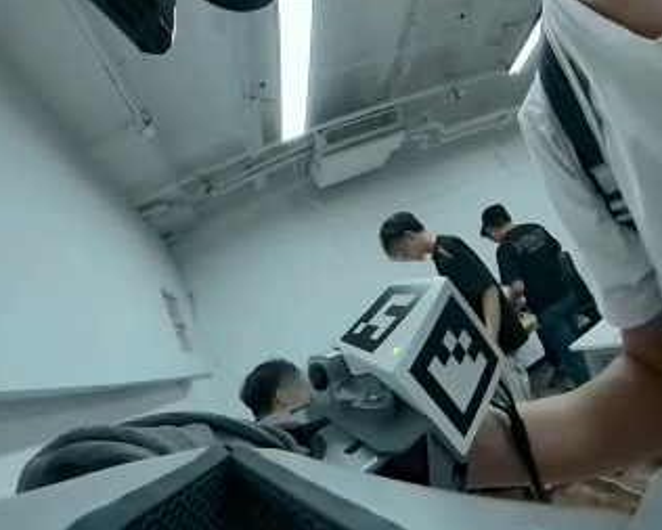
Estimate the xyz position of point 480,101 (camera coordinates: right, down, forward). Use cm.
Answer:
(183.1, -188.4, 367.5)

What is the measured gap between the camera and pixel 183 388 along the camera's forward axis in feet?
6.80

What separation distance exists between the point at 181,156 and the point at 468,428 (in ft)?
9.03

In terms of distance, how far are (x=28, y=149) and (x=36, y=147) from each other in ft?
0.35

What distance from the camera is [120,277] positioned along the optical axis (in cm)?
147.0

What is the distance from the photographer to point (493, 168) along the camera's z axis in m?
3.83

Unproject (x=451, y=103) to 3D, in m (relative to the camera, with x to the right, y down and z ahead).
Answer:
(1.420, -1.786, 3.562)

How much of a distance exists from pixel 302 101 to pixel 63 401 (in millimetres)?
2121

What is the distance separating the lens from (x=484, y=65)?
11.730 feet

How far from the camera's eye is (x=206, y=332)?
280.9cm

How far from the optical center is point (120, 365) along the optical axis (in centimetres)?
107.6

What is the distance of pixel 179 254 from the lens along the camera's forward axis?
2966 mm

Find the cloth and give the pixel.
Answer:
(133, 443)

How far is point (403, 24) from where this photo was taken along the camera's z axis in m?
2.45

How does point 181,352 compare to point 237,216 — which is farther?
point 237,216

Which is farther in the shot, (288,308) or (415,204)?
(415,204)

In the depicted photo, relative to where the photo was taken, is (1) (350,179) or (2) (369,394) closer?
(2) (369,394)

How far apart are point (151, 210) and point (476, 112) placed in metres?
3.67
